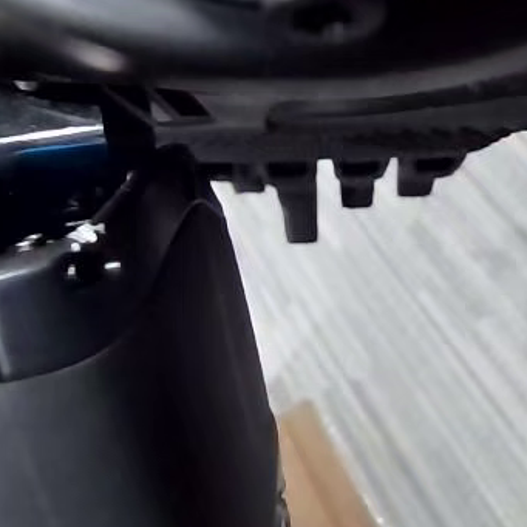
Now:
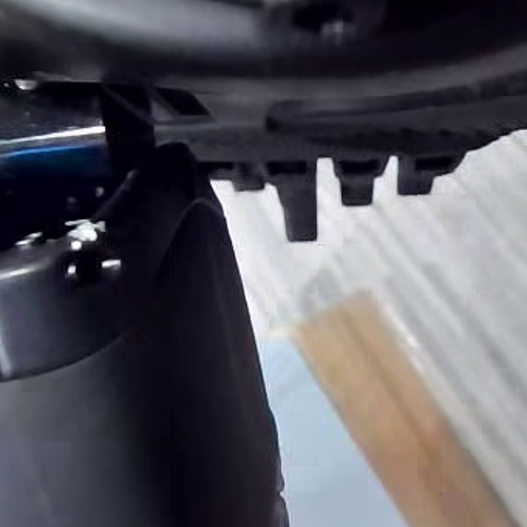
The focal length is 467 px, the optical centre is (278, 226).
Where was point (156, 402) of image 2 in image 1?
on the gripper
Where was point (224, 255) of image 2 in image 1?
on the gripper
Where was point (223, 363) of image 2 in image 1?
on the gripper
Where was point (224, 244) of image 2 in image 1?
on the gripper
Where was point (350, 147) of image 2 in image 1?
on the gripper
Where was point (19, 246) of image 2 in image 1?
on the gripper
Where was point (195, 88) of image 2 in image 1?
on the gripper
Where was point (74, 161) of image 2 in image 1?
on the gripper
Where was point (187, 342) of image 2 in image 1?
on the gripper
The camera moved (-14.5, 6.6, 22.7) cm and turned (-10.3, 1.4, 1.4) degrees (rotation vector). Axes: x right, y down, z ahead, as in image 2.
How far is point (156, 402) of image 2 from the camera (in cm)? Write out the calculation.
Match in image 1: it moves with the camera, so can't triangulate
Depth by eye ≈ 5.7 cm
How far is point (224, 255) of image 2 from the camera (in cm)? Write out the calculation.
Match in image 1: it moves with the camera, so can't triangulate
Depth by eye ≈ 7.3 cm
